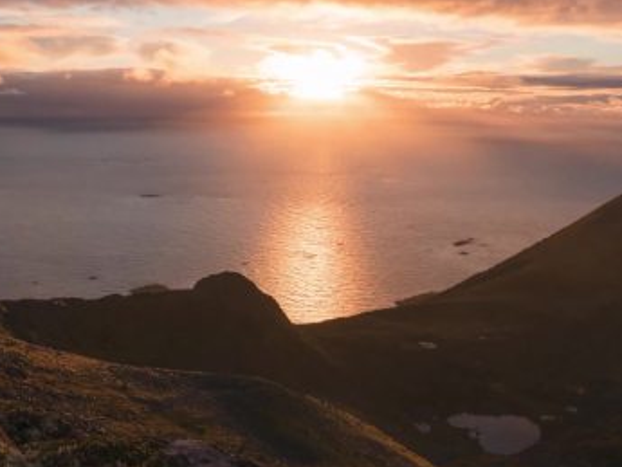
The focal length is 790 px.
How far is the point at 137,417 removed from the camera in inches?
2774

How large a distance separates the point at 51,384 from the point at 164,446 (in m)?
52.4

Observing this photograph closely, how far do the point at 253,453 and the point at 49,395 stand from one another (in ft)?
61.4

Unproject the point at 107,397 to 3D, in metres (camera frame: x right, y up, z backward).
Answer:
(-19.25, -15.49, -73.56)

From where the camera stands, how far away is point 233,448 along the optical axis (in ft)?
233

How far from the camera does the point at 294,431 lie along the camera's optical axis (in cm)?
7856

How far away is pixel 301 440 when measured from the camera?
77.2 metres

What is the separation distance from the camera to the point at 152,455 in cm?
2206

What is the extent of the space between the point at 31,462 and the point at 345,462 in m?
57.9

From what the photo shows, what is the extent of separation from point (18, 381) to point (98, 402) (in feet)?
24.1

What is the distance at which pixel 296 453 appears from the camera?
245 ft

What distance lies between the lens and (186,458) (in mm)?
22599

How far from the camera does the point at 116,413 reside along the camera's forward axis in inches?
2737

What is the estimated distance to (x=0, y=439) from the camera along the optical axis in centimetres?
2896

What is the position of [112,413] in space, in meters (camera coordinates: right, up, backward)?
(-17.59, -15.98, -69.06)

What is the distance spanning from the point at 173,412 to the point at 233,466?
56.2 meters

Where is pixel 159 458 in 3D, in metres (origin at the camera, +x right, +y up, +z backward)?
(-4.28, -6.37, -22.05)

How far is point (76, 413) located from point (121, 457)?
4638 centimetres
